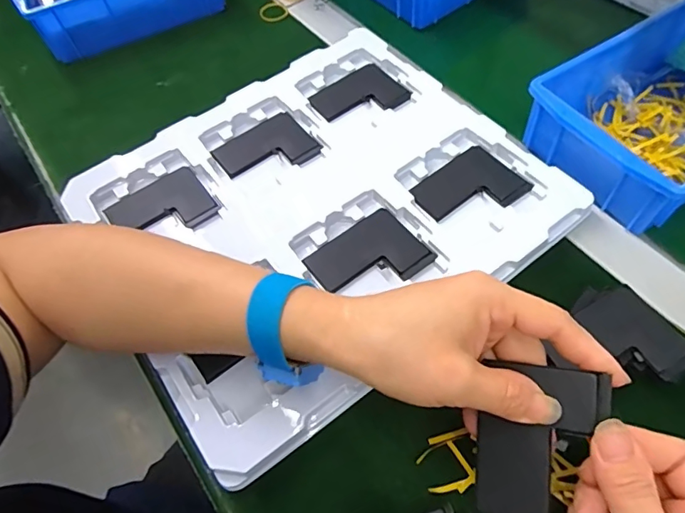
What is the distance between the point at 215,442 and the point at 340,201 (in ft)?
0.630

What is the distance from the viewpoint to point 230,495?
0.940 ft

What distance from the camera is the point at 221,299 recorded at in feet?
0.849

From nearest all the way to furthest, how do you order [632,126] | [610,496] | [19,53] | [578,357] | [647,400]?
[610,496], [578,357], [647,400], [632,126], [19,53]

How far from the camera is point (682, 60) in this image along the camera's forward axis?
1.412 feet

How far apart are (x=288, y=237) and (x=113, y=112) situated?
9.57 inches

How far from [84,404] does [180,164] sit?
0.937 meters

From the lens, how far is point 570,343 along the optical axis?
0.227m

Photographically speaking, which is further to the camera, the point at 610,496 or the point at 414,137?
the point at 414,137

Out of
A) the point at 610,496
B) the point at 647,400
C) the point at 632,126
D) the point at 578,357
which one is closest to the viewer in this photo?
the point at 610,496

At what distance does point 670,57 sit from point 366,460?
0.432 metres

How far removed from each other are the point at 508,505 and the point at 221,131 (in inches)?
13.83

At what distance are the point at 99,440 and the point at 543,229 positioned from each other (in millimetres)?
1121

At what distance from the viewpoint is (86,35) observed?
48.9cm

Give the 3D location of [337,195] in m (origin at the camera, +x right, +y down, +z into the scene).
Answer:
(-0.004, -0.048, 0.378)

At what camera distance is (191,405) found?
0.979ft

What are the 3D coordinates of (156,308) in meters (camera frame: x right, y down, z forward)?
(-0.100, 0.028, 0.261)

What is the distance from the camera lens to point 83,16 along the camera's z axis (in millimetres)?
475

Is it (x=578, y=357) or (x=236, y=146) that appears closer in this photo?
(x=578, y=357)

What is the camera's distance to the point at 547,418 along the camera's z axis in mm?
232

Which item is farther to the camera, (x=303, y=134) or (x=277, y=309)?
(x=303, y=134)

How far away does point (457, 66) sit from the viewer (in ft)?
1.892

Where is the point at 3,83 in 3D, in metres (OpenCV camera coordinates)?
(-0.346, -0.177, 0.496)
